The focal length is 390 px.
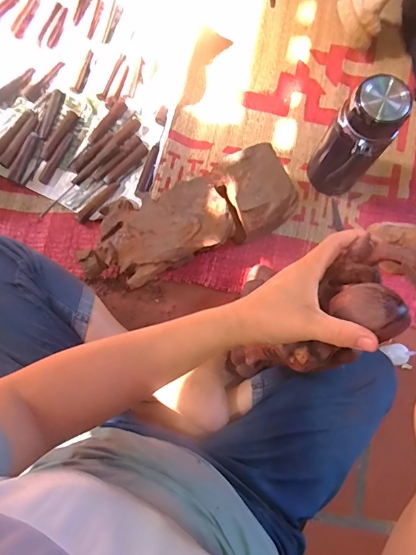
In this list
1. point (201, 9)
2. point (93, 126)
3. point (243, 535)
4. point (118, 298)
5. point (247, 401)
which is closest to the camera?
point (243, 535)

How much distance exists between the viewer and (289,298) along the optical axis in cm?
34.0

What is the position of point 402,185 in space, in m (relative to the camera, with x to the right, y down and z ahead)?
(0.380, -0.179, 0.805)

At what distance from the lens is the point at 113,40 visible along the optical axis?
0.815 metres

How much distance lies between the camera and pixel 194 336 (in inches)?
13.39

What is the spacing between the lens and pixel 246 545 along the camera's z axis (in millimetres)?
388

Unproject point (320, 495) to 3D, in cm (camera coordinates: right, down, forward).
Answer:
(15.1, 29.4, 51.1)

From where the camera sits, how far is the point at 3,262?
50.8cm

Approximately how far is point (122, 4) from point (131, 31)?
6.4 cm

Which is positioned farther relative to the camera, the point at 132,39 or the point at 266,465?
the point at 132,39

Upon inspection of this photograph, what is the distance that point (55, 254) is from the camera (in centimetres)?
72.5

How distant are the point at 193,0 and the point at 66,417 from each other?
89.3 cm

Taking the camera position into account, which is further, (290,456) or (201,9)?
(201,9)

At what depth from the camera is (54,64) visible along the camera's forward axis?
0.796m

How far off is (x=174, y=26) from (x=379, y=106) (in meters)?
0.471

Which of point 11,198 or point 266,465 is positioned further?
point 11,198

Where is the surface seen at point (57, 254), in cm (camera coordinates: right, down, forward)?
(-28.4, -4.1, 72.5)

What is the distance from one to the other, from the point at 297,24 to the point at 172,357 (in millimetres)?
832

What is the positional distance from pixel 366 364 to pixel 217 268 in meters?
0.303

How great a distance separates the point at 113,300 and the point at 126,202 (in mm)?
176

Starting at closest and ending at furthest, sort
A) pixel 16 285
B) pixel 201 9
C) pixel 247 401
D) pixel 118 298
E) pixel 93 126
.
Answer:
pixel 16 285
pixel 247 401
pixel 118 298
pixel 93 126
pixel 201 9

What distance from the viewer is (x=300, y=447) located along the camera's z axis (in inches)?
20.32

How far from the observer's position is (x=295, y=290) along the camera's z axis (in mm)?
342
